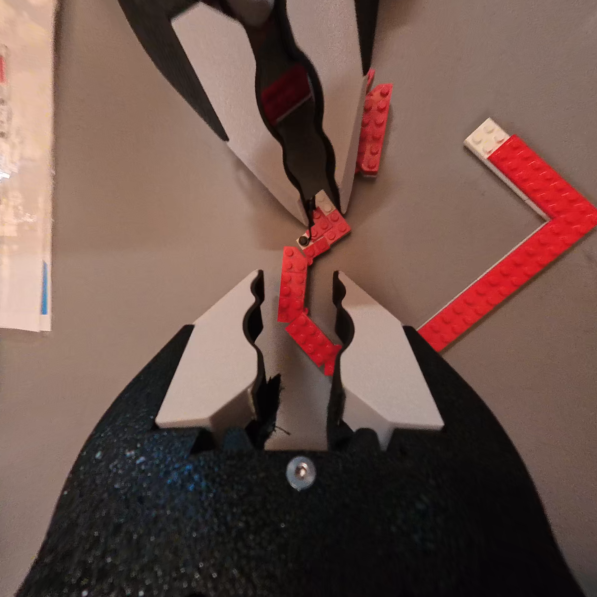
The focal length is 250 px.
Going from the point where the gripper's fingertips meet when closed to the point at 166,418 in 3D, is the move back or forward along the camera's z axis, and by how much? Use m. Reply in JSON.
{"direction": "back", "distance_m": 0.089}

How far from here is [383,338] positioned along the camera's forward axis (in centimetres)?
8.8

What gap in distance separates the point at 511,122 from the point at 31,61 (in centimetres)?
35.4

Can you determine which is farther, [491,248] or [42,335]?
[42,335]

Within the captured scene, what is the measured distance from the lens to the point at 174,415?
6.4 cm

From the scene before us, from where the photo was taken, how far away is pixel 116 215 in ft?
0.634

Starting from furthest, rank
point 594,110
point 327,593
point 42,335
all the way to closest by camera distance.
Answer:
point 42,335 → point 594,110 → point 327,593

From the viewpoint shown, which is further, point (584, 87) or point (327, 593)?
point (584, 87)

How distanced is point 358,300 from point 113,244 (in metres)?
0.195

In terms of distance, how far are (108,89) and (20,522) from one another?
36.3 centimetres

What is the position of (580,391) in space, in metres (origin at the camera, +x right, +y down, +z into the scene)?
(0.156, 0.051, 0.139)

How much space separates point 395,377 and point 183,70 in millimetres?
140

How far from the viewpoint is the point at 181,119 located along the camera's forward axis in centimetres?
18.2

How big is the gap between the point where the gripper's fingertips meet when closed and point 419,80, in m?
0.138

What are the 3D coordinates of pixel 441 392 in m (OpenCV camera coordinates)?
(0.040, 0.026, 0.070)

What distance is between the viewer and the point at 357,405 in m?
0.068

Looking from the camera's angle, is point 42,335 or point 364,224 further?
point 42,335

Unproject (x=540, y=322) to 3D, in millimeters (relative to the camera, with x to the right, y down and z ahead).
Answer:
(137, 14, 142)

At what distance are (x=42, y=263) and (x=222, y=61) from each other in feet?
0.719

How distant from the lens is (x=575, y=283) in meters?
0.139

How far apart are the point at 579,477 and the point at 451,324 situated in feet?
0.352

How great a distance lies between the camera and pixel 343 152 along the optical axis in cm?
12.6

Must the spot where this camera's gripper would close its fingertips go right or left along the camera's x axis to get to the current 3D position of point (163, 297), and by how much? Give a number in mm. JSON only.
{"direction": "left", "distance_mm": 101}

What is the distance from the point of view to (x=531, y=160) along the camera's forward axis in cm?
13.5

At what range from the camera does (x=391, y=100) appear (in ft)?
0.510

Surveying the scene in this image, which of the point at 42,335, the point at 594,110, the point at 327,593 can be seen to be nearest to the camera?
the point at 327,593

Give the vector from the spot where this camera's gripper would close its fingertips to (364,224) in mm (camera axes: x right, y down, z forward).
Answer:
(42, -32, 8)
